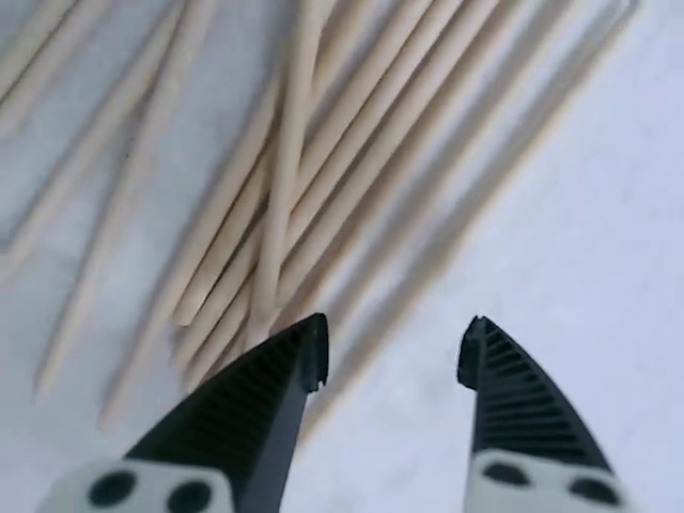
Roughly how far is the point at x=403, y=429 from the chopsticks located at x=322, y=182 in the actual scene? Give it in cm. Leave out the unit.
9.2
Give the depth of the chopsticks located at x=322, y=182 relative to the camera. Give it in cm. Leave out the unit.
13.4
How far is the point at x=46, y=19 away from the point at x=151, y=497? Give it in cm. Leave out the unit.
10.9
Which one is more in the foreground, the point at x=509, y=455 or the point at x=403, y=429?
point at x=509, y=455
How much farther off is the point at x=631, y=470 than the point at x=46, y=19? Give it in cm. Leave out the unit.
6.8
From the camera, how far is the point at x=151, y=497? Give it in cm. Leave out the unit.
7.2
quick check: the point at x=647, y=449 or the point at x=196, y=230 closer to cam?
point at x=196, y=230
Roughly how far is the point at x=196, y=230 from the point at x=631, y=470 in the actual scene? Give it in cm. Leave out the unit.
18.1
